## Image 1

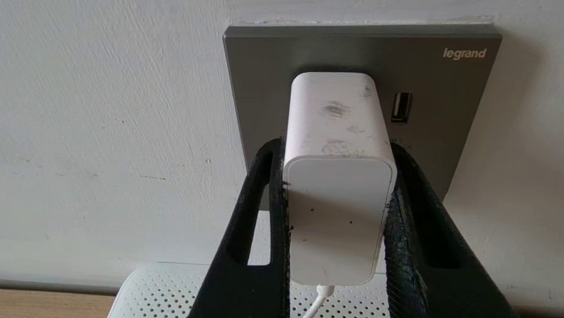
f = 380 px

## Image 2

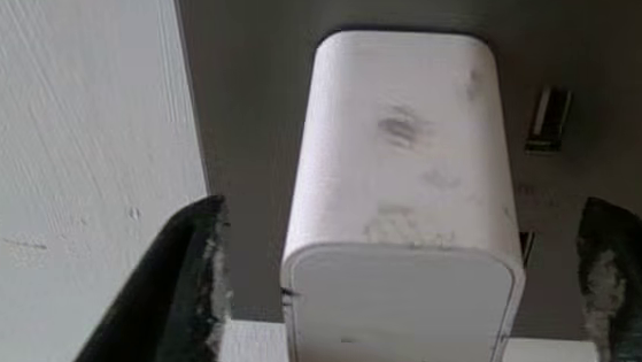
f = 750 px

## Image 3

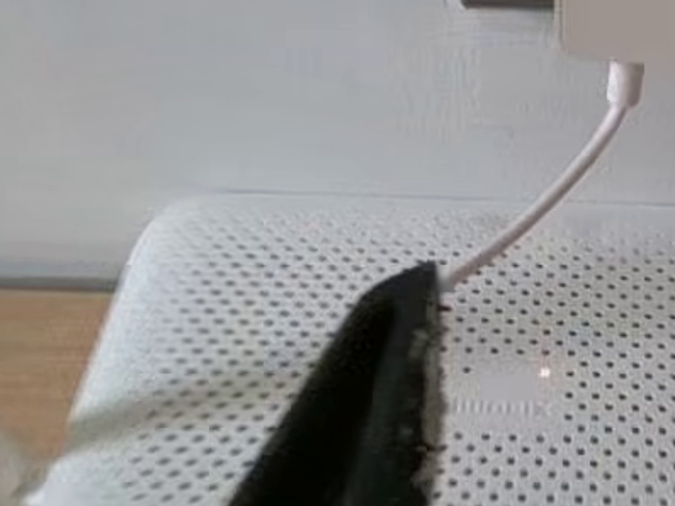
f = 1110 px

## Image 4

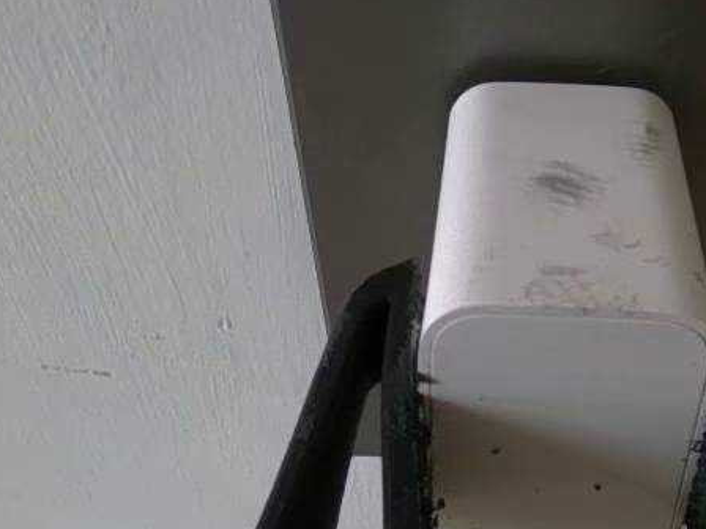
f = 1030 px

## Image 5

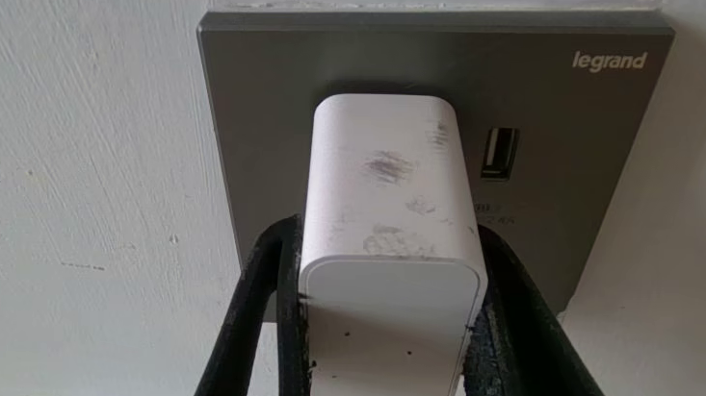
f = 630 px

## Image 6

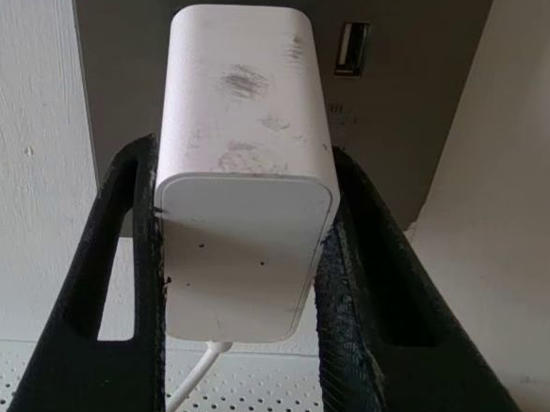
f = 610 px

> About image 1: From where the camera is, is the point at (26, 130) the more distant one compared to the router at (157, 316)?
no
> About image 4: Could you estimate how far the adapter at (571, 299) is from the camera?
It's 10.0 cm away.
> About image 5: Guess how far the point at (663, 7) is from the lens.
12.3 cm.
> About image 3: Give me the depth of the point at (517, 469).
It's roughly 26.3 cm from the lens.
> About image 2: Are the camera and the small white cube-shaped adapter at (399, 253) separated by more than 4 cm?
yes
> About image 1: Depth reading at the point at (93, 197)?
Looks like 21.4 cm.
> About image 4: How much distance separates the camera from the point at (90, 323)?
Looks like 18.9 cm.
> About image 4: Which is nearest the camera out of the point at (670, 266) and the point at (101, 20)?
The point at (670, 266) is in front.
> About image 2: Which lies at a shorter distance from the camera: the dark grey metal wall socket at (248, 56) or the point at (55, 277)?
The dark grey metal wall socket at (248, 56) is the nearer one.
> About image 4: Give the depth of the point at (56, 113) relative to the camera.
About 16.0 cm.
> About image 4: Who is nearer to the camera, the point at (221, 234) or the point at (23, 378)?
That would be the point at (221, 234).
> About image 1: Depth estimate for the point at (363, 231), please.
Somewhere near 11.6 cm.
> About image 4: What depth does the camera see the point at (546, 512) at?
Approximately 11.6 cm.
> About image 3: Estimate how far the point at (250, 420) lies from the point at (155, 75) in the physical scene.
The distance is about 9.2 cm.
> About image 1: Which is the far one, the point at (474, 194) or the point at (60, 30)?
The point at (474, 194) is further.
